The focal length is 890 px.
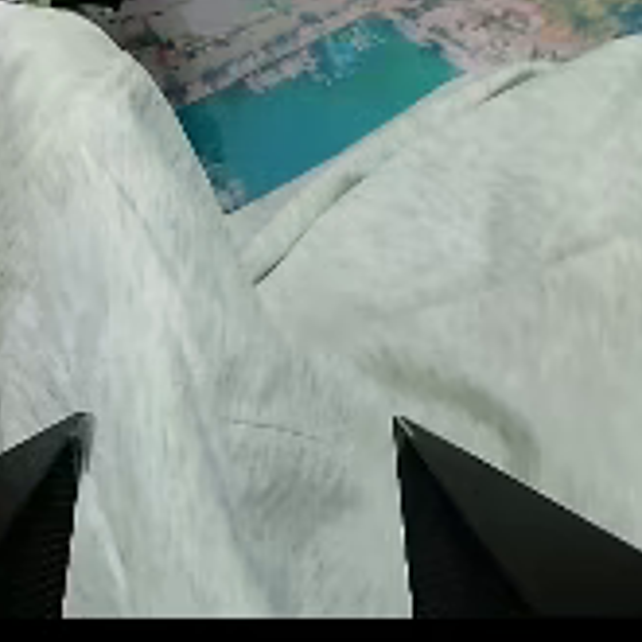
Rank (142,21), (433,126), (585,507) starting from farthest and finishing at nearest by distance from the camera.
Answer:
1. (142,21)
2. (433,126)
3. (585,507)

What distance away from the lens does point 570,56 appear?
24.01 inches

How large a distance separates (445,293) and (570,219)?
73mm

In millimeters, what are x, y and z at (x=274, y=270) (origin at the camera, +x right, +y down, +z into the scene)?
(-26, -28, 497)

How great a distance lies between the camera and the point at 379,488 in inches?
15.50

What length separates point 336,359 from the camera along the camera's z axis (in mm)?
432

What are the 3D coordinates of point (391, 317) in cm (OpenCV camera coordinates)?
(3.5, -0.2, 45.4)

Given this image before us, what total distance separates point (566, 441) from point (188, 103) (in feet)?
1.33

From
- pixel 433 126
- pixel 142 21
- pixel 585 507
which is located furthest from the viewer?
pixel 142 21

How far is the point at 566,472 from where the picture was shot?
1.274 ft

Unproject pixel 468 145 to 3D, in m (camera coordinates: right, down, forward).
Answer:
(0.082, -0.098, 0.511)

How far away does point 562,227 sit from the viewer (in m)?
0.47

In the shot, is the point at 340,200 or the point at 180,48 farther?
the point at 180,48

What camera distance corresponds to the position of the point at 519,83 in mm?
523

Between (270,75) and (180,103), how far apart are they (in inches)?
2.77

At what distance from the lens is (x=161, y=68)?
2.341 feet

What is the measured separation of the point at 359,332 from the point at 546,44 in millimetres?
301

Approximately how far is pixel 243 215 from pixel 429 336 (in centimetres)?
17.8

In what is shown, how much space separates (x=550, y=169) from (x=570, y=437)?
159 mm

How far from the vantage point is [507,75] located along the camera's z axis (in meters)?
0.52

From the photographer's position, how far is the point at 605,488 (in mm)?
383

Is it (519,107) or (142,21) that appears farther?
(142,21)

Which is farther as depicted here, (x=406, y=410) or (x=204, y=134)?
(x=204, y=134)
